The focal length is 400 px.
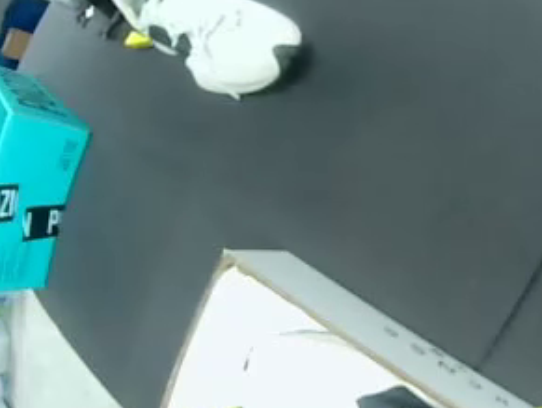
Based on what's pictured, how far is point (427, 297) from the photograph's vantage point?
0.312 m

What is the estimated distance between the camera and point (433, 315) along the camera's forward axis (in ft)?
1.008

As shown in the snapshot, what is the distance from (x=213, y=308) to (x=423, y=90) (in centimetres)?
26.7

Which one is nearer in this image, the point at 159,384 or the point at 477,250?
the point at 477,250

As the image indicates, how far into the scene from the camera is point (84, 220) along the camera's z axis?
56.7 centimetres

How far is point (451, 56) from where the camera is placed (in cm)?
33.1

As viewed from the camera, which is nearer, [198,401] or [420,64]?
[198,401]

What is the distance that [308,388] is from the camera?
9.99 inches

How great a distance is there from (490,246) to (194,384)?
0.279 metres

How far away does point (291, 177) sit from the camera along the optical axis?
39.3 centimetres

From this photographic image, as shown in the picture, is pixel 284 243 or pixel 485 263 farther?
pixel 284 243

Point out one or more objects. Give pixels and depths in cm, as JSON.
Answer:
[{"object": "table sneaker", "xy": [215, 34], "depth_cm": 38.0}]

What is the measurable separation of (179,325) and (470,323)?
1.058 feet

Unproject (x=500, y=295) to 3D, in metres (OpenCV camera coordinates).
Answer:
(0.189, 0.074, 0.281)

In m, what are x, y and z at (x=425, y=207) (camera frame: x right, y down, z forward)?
(0.134, 0.002, 0.324)

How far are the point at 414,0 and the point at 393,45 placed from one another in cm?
6.1

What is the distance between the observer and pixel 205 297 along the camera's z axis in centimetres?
30.6

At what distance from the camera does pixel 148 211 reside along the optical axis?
492 mm
